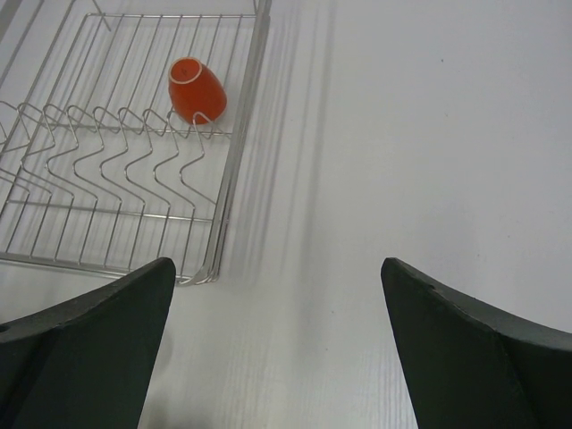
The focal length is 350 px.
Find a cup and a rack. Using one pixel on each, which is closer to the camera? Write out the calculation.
Cup: at (195, 89), depth ≈ 38.2 cm
Rack: at (113, 185), depth ≈ 43.3 cm
Compare the depths: 38.2 < 43.3
Closer: cup
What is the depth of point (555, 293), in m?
0.34
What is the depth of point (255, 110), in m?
0.45
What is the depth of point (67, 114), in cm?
47.1
